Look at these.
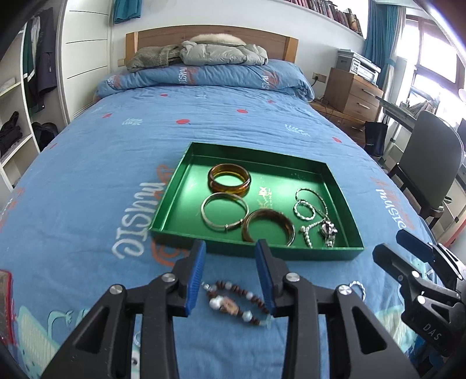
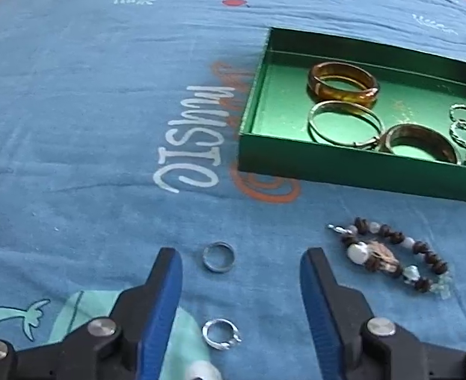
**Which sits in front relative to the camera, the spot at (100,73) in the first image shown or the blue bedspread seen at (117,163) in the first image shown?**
blue bedspread seen at (117,163) in the first image shown

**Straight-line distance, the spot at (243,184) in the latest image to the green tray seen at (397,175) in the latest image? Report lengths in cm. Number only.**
11.5

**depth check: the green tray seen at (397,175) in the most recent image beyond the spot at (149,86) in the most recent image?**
Nope.

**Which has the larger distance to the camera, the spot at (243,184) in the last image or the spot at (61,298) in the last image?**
spot at (243,184) in the last image

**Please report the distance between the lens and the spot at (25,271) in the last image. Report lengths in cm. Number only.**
21.6

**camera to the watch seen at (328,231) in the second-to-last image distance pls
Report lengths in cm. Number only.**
25.0

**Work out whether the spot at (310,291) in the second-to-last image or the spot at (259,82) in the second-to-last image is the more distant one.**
spot at (259,82) in the second-to-last image

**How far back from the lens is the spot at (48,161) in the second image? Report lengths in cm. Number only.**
28.6

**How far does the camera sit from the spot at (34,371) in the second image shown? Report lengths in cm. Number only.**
6.7

